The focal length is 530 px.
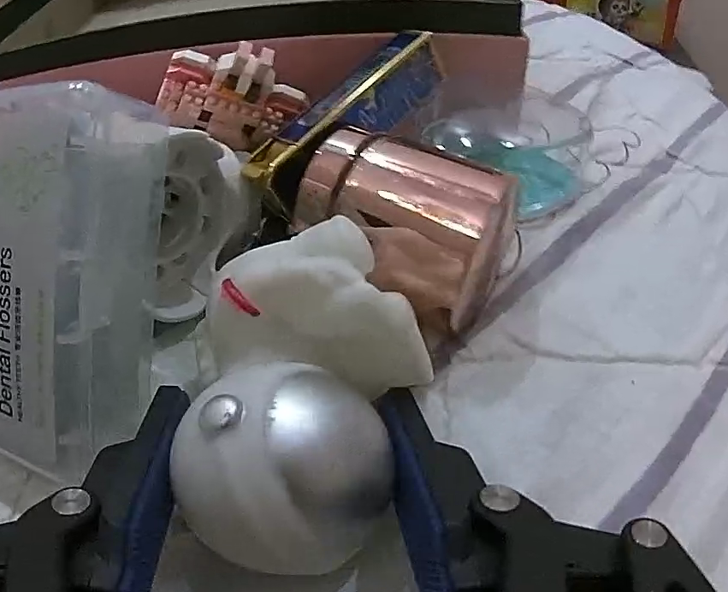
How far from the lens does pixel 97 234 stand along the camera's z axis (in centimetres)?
9.5

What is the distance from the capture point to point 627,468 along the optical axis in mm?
116

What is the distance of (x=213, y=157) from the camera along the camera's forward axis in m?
0.141

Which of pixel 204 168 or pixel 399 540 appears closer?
pixel 399 540

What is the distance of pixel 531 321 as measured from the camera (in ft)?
0.482

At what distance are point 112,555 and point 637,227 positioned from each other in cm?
18.3

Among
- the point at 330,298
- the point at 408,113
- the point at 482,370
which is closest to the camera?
the point at 330,298

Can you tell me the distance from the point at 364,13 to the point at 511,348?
0.124 meters

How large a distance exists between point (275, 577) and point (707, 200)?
20.3cm

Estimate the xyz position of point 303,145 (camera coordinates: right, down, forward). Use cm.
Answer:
(-1.7, -4.4, 14.8)

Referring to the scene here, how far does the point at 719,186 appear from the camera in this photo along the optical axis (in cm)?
18.8

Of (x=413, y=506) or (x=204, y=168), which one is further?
(x=204, y=168)

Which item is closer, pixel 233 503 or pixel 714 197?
pixel 233 503

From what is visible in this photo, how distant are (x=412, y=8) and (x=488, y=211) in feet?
0.303

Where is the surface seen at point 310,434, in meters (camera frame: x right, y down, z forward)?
(-0.009, 0.024, 0.090)

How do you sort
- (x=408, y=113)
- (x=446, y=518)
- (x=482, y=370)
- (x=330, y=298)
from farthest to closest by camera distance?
(x=408, y=113) → (x=482, y=370) → (x=330, y=298) → (x=446, y=518)

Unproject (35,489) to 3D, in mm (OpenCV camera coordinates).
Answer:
(-82, 52, 110)

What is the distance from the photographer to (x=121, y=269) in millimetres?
100

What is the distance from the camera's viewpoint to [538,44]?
26.8 centimetres

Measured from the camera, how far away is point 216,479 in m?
0.085

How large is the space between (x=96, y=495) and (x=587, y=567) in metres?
0.078

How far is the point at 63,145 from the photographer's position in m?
0.087

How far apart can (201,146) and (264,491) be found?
9.4 cm
